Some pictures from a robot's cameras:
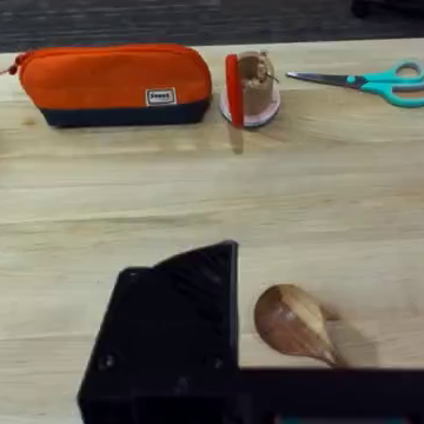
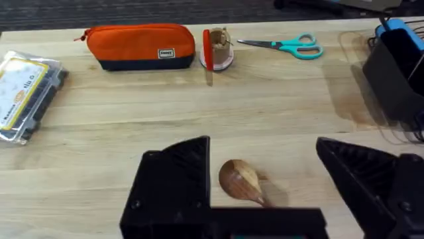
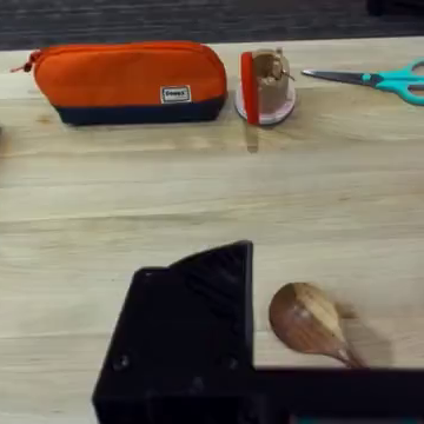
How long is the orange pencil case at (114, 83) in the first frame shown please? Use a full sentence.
The actual length of the orange pencil case at (114, 83) in the first frame shown is close to 9.1in.

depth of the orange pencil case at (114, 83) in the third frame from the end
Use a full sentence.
The orange pencil case at (114, 83) in the third frame from the end lies at roughly 20.4in from the camera.

